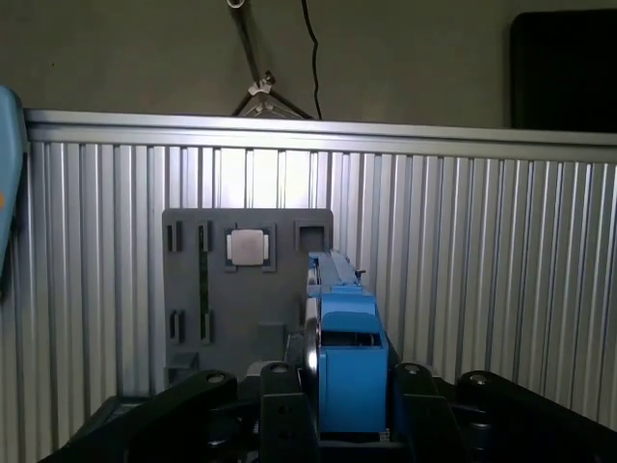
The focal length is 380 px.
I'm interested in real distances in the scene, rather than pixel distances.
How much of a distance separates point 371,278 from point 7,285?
448 mm

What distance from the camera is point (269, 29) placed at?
1.194 m

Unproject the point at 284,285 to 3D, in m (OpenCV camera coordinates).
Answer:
(-0.030, 0.062, 0.470)

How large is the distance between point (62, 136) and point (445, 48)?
1.192 m

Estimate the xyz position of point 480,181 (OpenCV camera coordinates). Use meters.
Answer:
(0.218, -0.069, 0.482)

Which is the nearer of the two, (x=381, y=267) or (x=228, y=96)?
(x=381, y=267)

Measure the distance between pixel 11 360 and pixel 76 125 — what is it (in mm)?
299

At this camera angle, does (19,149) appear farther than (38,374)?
No

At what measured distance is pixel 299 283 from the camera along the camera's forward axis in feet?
1.549

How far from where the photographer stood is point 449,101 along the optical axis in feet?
4.097

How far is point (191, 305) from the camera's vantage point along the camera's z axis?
0.465 meters

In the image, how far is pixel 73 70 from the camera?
3.892 feet

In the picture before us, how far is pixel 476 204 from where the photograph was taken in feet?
1.588

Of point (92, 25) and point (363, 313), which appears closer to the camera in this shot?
point (363, 313)

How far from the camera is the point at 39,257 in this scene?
458 millimetres

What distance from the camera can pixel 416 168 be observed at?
0.475m

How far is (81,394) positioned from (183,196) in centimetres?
28.2

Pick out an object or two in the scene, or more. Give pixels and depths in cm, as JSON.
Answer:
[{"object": "disk", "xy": [353, 353], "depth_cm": 11.8}]
